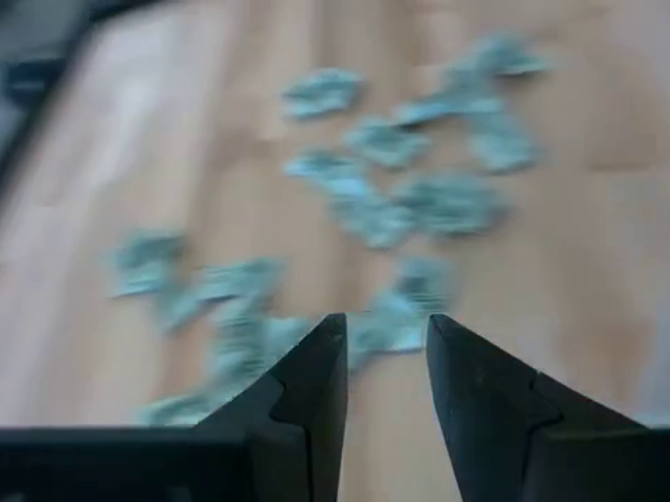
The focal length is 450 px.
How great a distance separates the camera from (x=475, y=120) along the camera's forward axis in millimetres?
304

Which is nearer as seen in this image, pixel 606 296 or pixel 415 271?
pixel 606 296

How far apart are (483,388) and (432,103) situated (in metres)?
0.29

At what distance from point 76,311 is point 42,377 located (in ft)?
0.15

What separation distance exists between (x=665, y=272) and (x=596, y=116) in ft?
0.38

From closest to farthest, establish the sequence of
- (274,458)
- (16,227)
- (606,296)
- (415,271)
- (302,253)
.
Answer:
(274,458) < (606,296) < (415,271) < (302,253) < (16,227)

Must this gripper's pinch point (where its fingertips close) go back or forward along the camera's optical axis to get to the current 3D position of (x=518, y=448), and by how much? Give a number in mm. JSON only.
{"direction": "back", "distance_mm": 49}

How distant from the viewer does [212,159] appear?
0.37 meters

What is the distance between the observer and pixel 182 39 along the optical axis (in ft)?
1.66

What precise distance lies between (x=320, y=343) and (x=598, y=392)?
16.5cm

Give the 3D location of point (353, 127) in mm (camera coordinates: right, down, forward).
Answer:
(14, -92, 338)

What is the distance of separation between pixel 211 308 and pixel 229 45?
0.31 meters

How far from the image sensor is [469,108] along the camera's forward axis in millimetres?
309

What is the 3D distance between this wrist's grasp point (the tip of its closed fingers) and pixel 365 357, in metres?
0.13

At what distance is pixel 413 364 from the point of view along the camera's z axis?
0.742ft

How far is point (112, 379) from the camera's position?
27.9 centimetres

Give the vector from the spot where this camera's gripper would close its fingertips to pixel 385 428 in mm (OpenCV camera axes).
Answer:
(11, 65, 104)

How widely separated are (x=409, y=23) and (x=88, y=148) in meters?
0.32

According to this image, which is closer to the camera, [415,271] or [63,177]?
[415,271]

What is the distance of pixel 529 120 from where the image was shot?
291mm

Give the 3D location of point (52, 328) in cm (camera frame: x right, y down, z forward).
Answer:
(-19.8, 5.4, 32.0)

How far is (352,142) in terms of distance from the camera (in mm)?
326

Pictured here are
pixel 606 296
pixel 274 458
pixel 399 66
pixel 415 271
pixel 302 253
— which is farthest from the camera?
pixel 399 66

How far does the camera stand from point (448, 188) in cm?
27.3

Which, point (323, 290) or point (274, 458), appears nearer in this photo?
point (274, 458)

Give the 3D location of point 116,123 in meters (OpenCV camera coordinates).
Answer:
(-0.214, -0.125, 0.449)

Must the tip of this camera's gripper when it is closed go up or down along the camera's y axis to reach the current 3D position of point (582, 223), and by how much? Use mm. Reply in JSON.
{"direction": "up", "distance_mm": 35}
